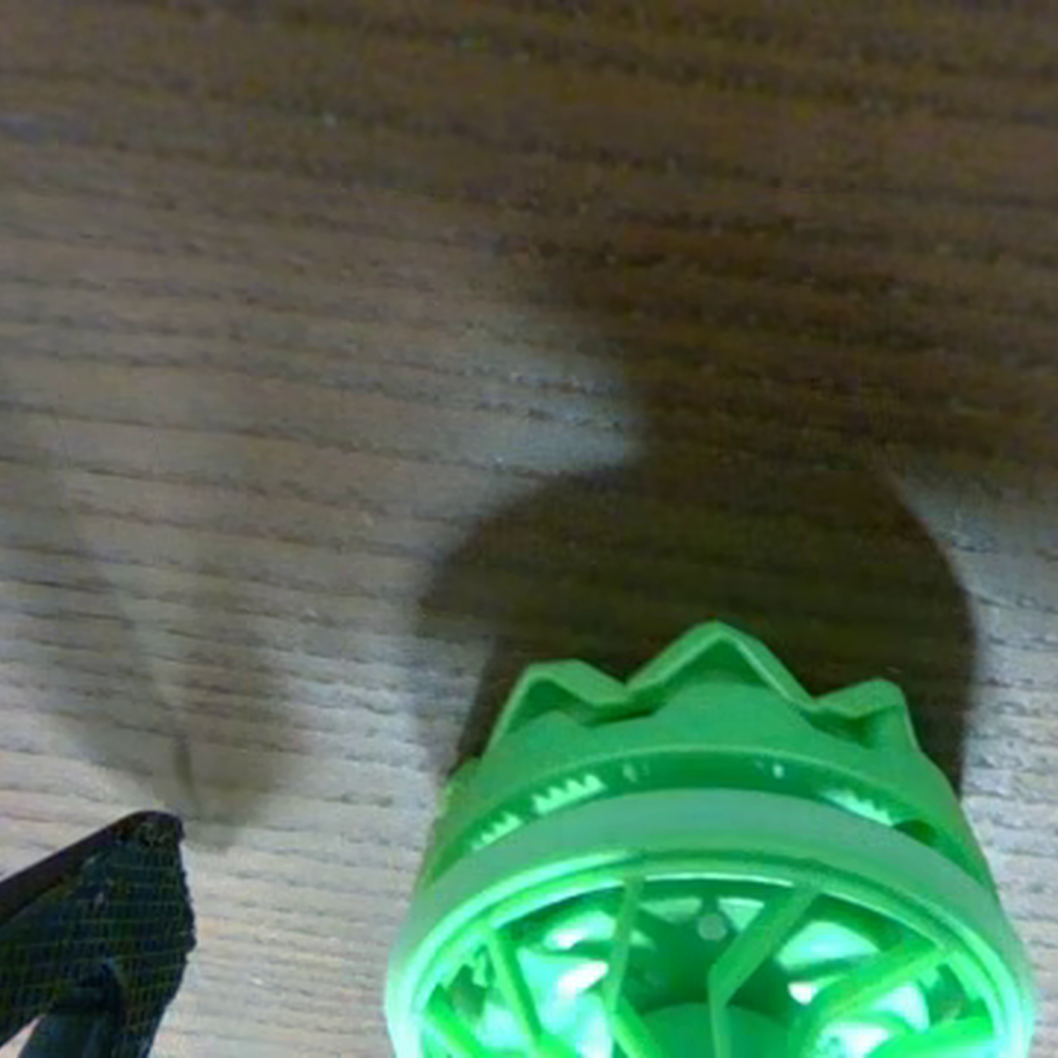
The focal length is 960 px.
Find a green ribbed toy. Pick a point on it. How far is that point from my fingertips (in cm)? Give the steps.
Where the fingertips would meet: at (621, 869), depth ≈ 9.5 cm
Green ribbed toy: at (703, 894), depth ≈ 6.6 cm
Ahead = object depth − fingertip depth = 6.6 − 9.5 = -2.9 cm
Right of the fingertips ≈ 0.6 cm
Down from the fingertips ≈ -0.9 cm
Distance = √(ahead² + right² + down²) = √((-2.9)² + 0.6² + (-0.9)²) = 3.1 cm
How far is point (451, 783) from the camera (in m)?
0.09
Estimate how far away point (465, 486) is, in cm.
7.6
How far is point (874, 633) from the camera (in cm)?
8.2
